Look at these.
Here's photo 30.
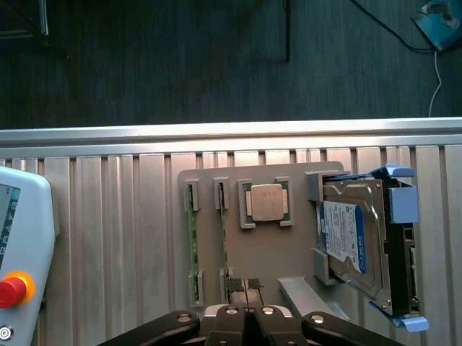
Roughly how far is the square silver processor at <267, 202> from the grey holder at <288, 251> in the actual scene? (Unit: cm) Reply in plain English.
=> That's roughly 7.0 cm.
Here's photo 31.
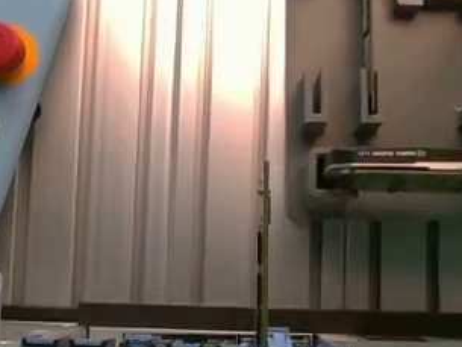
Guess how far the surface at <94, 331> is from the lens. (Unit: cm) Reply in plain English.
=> It's about 37.1 cm away.
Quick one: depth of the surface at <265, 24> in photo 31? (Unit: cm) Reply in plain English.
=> The depth is 42.9 cm.
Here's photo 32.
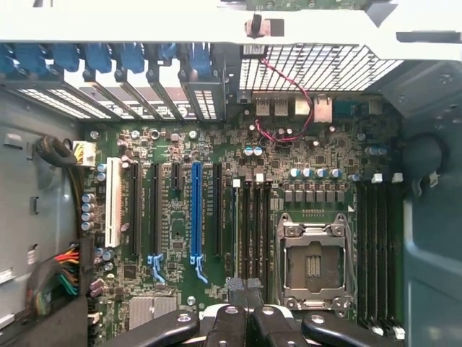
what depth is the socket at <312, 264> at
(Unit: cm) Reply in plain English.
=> About 28.2 cm.
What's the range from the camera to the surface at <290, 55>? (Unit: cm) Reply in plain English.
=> I'd estimate 17.7 cm.
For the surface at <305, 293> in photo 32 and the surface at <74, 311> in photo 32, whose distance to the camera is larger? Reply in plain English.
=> The surface at <305, 293> in photo 32.
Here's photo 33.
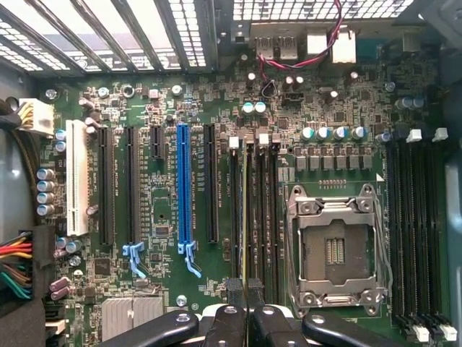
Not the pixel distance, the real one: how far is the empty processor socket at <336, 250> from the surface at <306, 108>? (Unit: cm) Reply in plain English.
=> It comes to 11.4 cm.
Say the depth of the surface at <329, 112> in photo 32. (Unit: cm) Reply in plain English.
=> Looks like 26.1 cm.
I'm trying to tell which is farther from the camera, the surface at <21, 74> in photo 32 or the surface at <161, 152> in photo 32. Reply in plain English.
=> The more distant is the surface at <161, 152> in photo 32.
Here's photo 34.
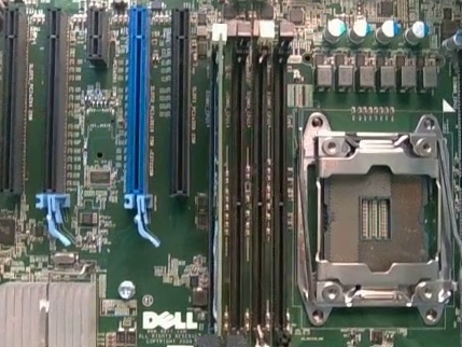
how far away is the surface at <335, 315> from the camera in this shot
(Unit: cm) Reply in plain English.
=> That's 21.0 cm.
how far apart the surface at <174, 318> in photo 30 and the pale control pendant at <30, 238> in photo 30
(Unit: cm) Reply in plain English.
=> They're about 29.5 cm apart.
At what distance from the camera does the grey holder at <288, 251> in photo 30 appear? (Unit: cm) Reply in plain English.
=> Roughly 35.3 cm from the viewpoint.
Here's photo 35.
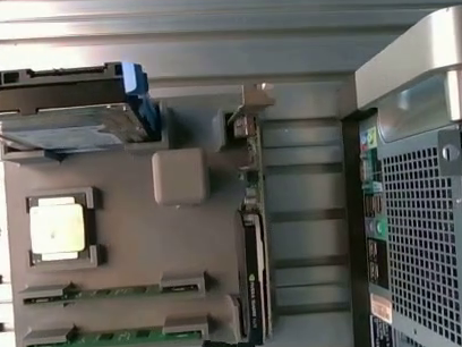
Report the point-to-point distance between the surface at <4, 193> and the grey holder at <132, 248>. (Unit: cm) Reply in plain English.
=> The distance is about 11.9 cm.
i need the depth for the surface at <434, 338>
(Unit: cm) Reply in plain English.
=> It's about 27.1 cm away.
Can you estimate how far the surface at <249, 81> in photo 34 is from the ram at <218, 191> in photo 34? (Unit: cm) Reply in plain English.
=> About 5.8 cm, straight-line.
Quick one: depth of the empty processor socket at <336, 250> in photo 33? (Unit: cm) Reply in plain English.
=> Somewhere near 22.2 cm.
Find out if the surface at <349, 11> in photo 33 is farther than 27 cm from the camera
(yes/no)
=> No.
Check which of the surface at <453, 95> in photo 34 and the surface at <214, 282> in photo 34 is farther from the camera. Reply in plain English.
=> It would be the surface at <453, 95> in photo 34.
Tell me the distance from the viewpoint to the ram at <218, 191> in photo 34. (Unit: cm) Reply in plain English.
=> The depth is 19.8 cm.
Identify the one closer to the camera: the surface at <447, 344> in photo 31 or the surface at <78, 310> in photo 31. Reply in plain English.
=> I'd say the surface at <447, 344> in photo 31.
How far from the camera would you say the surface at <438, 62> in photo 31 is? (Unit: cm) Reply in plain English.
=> That's 41.8 cm.
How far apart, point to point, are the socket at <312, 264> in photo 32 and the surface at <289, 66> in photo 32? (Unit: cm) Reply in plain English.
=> Around 18.8 cm.
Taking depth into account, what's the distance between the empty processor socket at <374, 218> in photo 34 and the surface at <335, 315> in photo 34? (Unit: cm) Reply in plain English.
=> They're about 5.1 cm apart.
